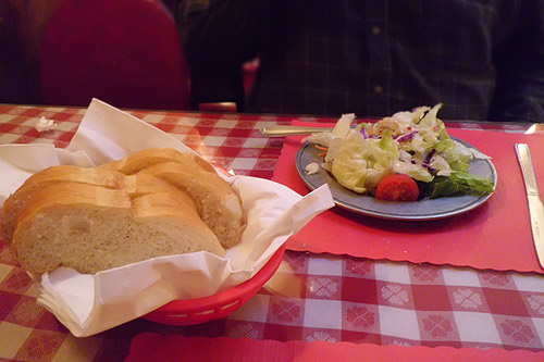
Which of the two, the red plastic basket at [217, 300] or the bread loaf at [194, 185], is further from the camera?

bread loaf

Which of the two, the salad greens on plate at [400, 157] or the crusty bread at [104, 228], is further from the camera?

salad greens on plate

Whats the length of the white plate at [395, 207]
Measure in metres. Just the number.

0.154

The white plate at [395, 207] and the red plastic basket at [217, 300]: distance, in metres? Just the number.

0.189

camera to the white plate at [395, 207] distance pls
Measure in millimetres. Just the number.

466

